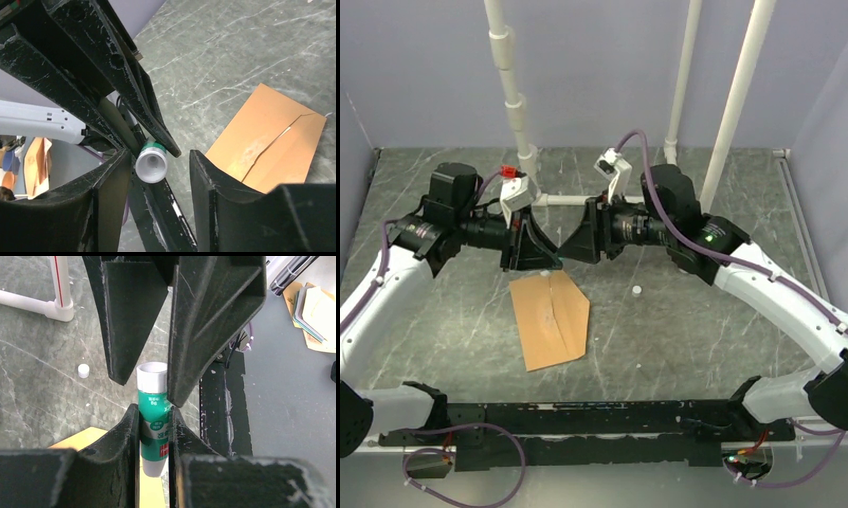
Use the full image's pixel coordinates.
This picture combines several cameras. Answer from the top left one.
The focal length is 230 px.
<question>How far left or right should I steer the arm to line up with the envelope at 268,142? Answer in mm. No need to be exact. Answer in a sentence.</question>
<answer>Seen from the wrist camera, the envelope at 268,142 is offset from the fingertips by 174 mm to the right.</answer>
<question>Estimate the camera's range to the envelope at 268,142. Answer in mm. No need to be exact. Answer in a sentence.</question>
<answer>The camera sees the envelope at 268,142 at a depth of 388 mm.</answer>
